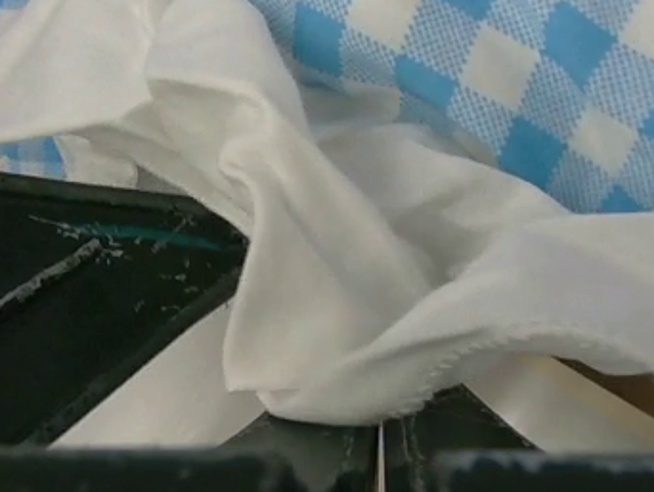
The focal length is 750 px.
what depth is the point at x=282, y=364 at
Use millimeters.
I'd estimate 97 mm.
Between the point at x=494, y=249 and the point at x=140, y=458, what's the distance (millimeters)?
Best guess: 66 mm.
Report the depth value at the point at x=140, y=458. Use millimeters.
34 mm, roughly.
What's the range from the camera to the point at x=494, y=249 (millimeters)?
The point at x=494, y=249 sits about 92 mm away.
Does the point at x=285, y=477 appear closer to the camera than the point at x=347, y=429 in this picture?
Yep.
